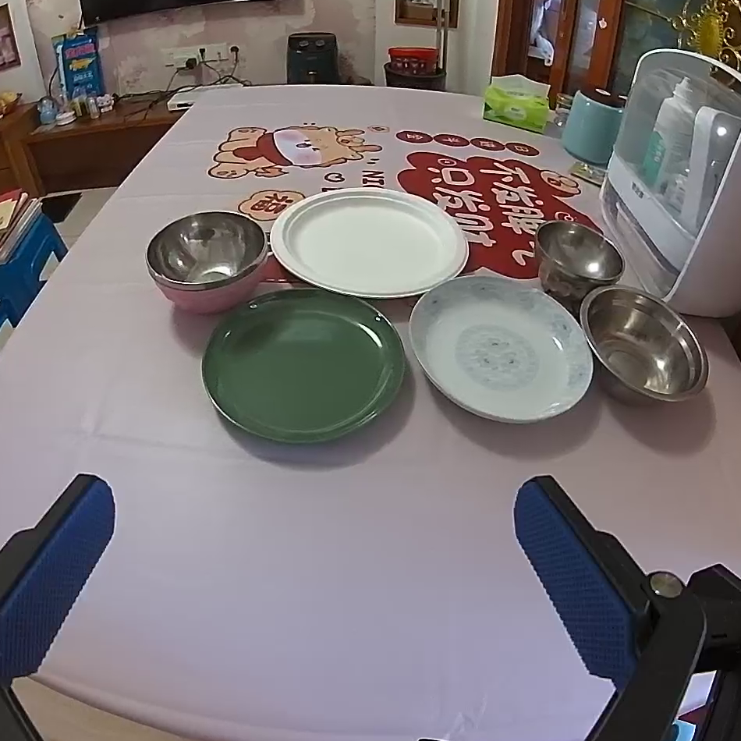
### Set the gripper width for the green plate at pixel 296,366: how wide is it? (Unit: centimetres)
About 17.6 cm across.

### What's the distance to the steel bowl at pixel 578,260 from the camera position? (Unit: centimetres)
About 47.7 cm.

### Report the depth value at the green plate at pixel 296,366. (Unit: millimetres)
Maybe 424 mm.

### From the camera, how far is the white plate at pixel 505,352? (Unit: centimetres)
Approximately 42.9 cm.

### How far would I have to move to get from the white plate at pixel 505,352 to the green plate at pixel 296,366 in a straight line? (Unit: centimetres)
About 19.7 cm.

